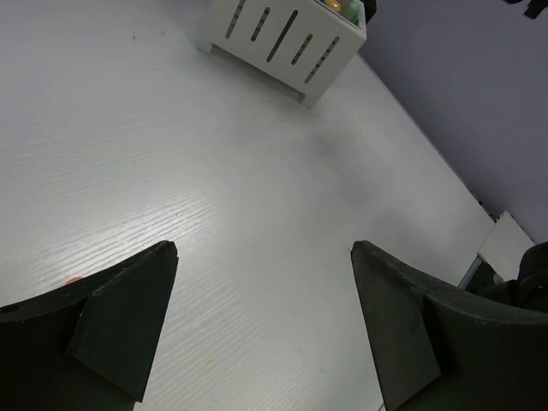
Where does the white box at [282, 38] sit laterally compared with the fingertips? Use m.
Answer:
right 0.015
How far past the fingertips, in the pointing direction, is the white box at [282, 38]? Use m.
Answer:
0.361
